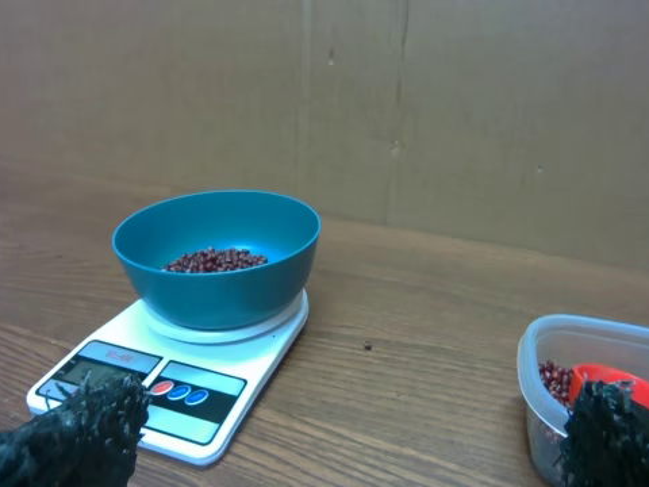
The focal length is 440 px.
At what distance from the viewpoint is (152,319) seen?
368mm

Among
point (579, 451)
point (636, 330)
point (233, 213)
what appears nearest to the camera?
point (579, 451)

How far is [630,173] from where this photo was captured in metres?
0.502

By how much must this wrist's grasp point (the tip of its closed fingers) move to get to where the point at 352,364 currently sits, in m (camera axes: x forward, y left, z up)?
(0.280, -0.016, -0.069)

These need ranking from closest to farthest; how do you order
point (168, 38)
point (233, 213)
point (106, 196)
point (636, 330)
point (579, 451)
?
1. point (579, 451)
2. point (636, 330)
3. point (233, 213)
4. point (168, 38)
5. point (106, 196)

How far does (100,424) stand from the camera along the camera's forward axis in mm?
81

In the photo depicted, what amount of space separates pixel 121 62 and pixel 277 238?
474 mm

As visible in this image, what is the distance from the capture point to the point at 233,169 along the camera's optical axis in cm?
71.3

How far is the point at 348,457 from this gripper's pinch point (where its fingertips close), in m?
0.226

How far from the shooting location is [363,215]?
658mm

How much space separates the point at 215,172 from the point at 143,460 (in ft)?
1.659

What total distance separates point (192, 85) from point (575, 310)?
609 millimetres

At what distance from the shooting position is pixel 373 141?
24.04 inches

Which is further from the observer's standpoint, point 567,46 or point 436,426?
point 567,46

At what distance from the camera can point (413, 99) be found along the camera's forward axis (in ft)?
1.867

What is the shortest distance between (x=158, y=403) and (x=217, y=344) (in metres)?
0.060

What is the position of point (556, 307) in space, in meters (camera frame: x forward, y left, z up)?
(0.454, -0.251, -0.070)

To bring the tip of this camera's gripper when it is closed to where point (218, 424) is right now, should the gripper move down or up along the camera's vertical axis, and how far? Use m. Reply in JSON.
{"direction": "down", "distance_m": 0.086}

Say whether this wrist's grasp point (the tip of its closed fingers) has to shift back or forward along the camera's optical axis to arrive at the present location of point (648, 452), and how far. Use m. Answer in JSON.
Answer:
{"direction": "back", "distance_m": 0.027}

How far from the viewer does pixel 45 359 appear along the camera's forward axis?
0.381 meters

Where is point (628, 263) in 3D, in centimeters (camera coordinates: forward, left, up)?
(54.0, -39.7, -2.6)

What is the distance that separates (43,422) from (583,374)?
0.321 metres

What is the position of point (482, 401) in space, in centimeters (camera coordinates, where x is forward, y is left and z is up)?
(33.7, -12.5, -12.5)

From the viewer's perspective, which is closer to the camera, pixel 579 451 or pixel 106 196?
pixel 579 451

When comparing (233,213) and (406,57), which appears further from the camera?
(406,57)

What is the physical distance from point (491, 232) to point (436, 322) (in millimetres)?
225

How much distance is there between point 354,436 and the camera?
0.308 meters
